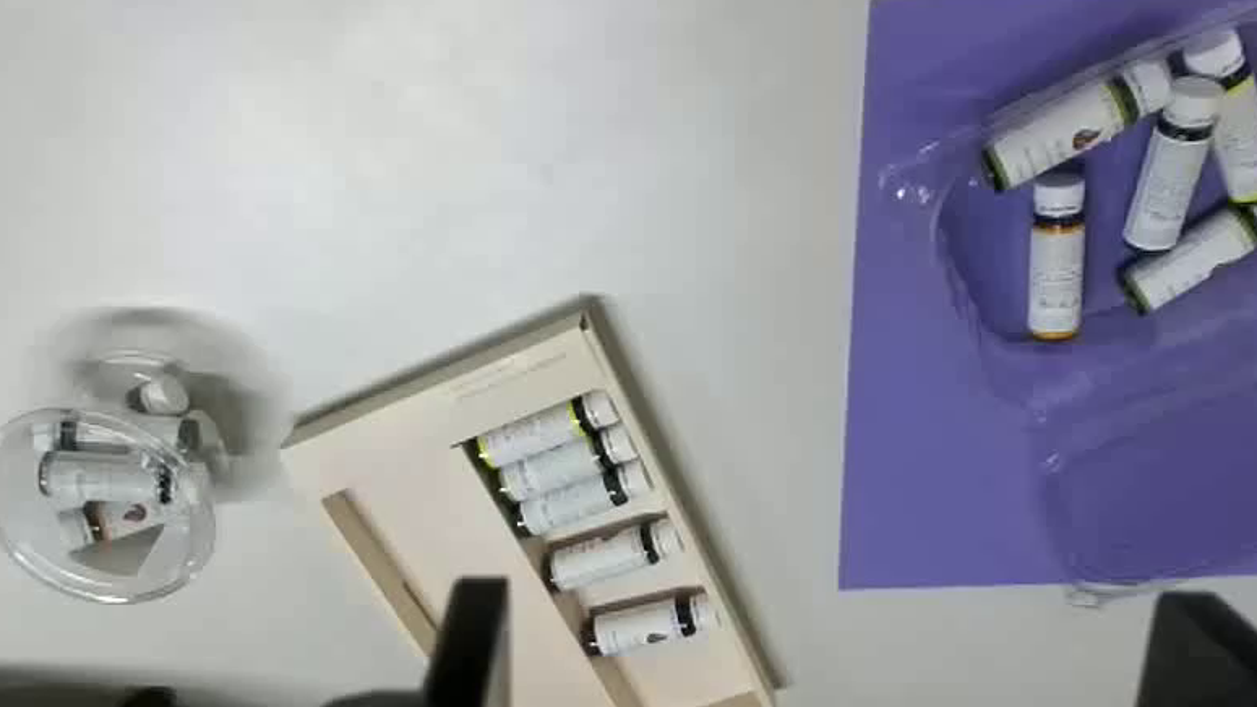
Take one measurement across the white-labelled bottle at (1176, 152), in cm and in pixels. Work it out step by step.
Actual span ~ 8.1 cm
Endpoints: (1143, 250), (1202, 78)
Span in the image = sqrt((1202 - 1143)**2 + (250 - 78)**2) = 182 px
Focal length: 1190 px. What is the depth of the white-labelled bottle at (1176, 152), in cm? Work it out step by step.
Depth = focal length * actual span / span in the image = 1190 * 8.1 / 182 = 53.0 cm
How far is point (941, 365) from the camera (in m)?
0.622
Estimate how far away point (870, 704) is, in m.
0.756
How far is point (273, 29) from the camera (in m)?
0.536
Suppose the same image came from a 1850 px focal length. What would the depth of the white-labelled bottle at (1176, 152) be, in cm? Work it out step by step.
Depth = focal length * actual span / span in the image = 1850 * 8.1 / 182 = 82.3 cm
